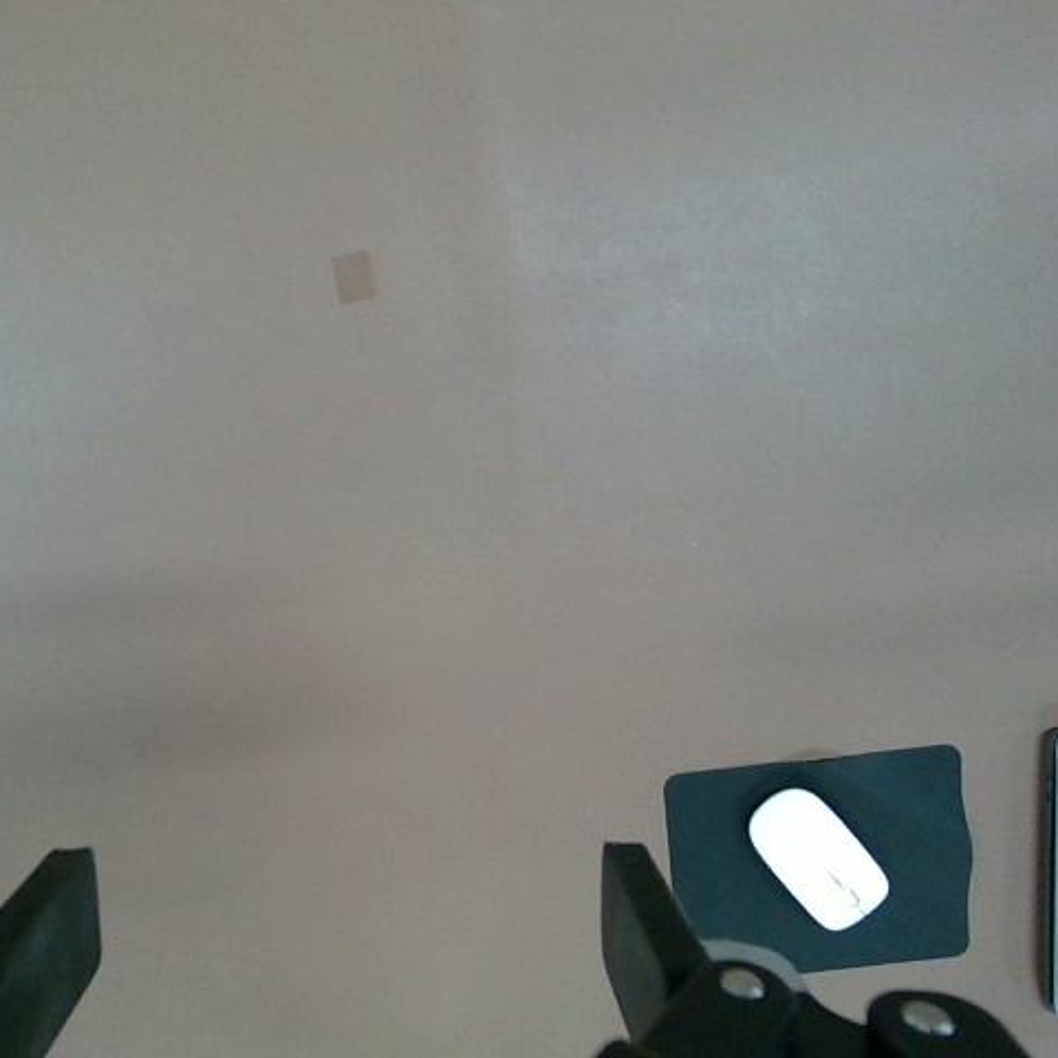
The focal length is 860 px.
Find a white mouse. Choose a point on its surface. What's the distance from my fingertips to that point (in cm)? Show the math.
Where the fingertips would meet: pixel (354, 861), depth ~ 16.4 cm
White mouse: pixel (829, 871), depth ~ 57.8 cm
Forward = object depth - fingertip depth = 57.8 - 16.4 = 41.4 cm
Right of the fingertips ~ 29.8 cm
Down from the fingertips ~ 16.5 cm
Straight-line distance = sqrt(forward**2 + right**2 + down**2) = sqrt(41.4**2 + 29.8**2 + 16.5**2) = 53.6 cm
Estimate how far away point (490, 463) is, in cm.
55.7
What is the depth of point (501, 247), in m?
0.537
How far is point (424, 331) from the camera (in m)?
0.545
